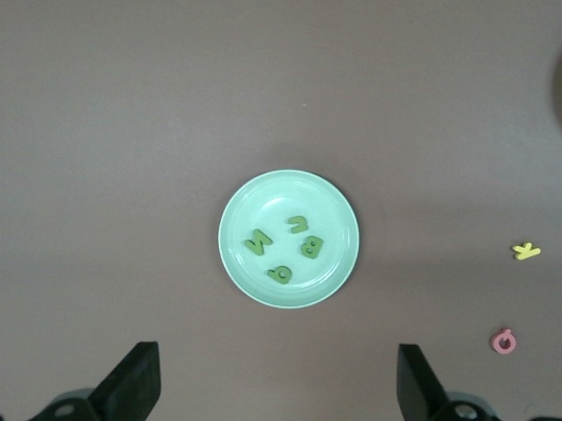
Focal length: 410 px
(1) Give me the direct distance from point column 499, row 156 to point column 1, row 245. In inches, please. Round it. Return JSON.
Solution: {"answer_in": 30}
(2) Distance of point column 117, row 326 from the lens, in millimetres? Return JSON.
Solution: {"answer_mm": 635}
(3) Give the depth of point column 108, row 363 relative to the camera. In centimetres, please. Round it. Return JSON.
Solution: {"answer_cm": 64}
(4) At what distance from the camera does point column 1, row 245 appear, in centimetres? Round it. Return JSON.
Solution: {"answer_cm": 64}
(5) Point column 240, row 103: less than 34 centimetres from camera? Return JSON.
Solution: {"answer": false}
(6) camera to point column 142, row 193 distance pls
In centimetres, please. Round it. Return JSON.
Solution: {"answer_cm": 61}
